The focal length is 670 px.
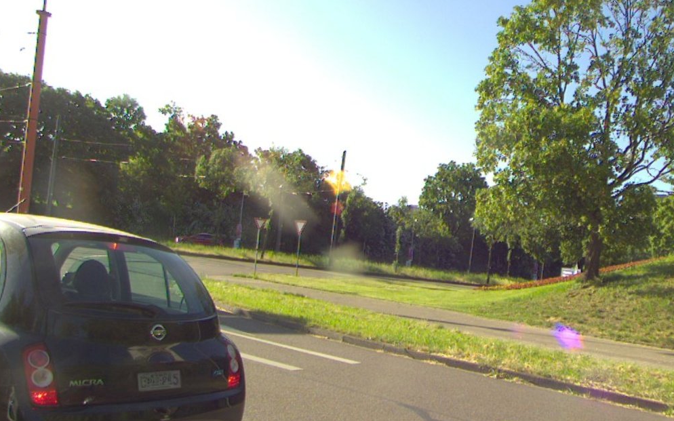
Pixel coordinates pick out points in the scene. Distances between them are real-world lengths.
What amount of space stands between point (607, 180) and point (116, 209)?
201ft

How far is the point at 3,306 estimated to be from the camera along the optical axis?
3.70 meters

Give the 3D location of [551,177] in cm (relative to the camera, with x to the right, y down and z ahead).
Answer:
(673, -103, 2047)

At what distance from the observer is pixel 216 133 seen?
261ft

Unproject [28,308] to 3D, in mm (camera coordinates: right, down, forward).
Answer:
(-1561, 492, 3626)

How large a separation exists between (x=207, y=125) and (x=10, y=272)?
7952 cm

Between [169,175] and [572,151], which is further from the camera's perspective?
[169,175]

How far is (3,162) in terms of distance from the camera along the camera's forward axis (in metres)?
67.2

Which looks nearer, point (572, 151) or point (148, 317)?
point (148, 317)

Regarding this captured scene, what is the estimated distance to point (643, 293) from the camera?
2027cm

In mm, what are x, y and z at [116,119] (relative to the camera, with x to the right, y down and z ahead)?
(-22894, -9034, 75596)

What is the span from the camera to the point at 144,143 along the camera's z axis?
2989 inches

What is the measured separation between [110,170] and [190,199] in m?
11.2

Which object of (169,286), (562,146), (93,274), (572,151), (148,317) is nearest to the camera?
(148,317)

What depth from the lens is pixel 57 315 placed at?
3.66 m

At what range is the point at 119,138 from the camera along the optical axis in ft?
236

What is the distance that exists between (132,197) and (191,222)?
21.3 feet

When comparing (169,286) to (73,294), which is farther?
(73,294)

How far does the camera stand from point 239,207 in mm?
79438

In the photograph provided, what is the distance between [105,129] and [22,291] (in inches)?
2744

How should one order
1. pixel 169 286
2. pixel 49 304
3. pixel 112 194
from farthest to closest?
pixel 112 194 > pixel 169 286 > pixel 49 304

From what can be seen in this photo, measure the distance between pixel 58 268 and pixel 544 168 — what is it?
20.1 m

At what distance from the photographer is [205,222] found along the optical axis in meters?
76.8
